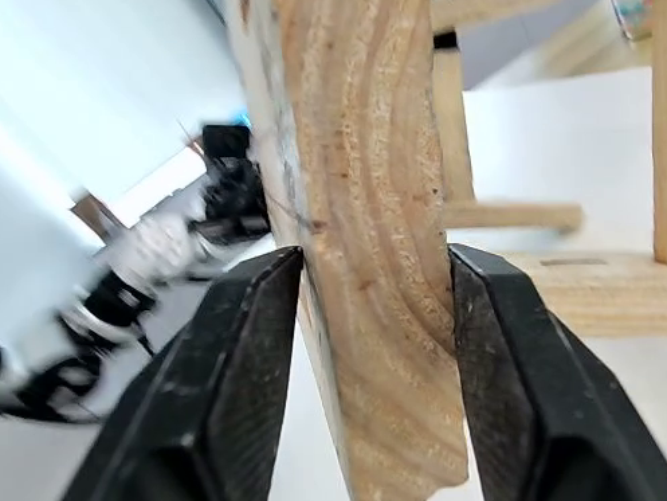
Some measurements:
**Looking at this photo, what's the depth of the point at (289, 259)?**
3.5 inches

**how far away is the point at (274, 302) from the camera in this shot**
3.0 inches

**distance camera the point at (409, 4)**
3.1 inches

**The point at (438, 250) is how far from the camera?**
3.5 inches

**I want to know how far the point at (431, 253) is from the camera.**
3.5 inches

